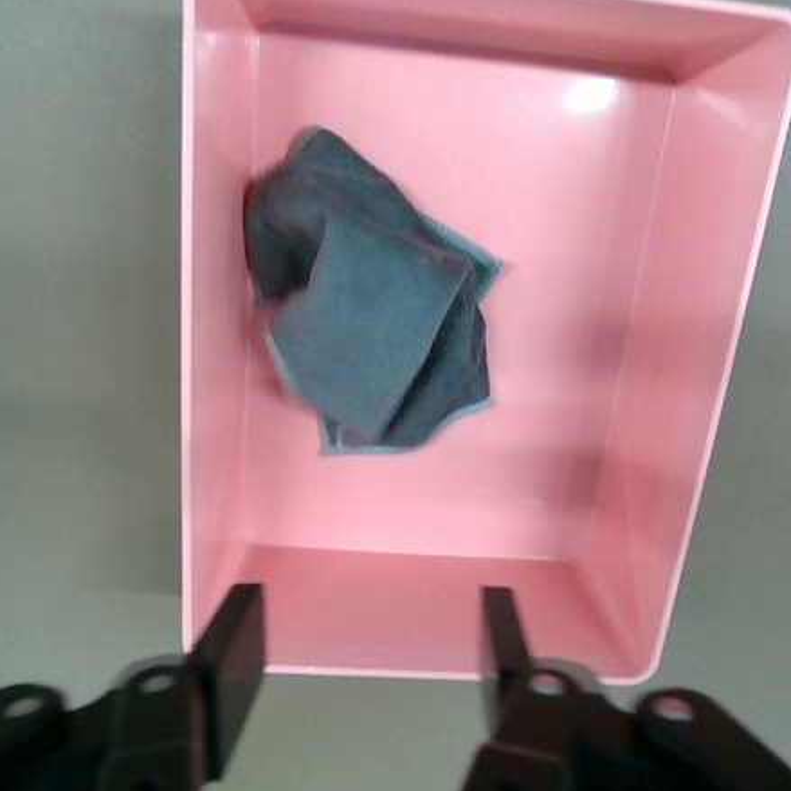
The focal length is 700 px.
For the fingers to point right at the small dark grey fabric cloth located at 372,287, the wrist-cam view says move up.
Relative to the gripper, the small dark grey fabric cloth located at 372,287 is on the left.
